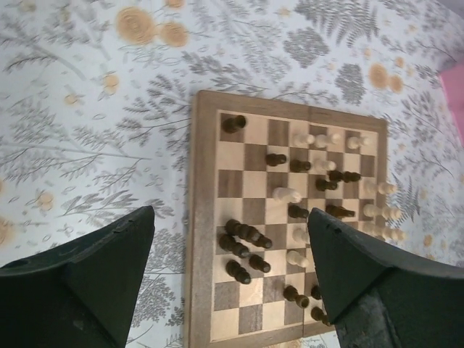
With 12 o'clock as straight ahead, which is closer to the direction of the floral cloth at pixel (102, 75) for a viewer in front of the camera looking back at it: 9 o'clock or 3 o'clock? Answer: 3 o'clock
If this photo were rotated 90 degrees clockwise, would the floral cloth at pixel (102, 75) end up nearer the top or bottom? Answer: top
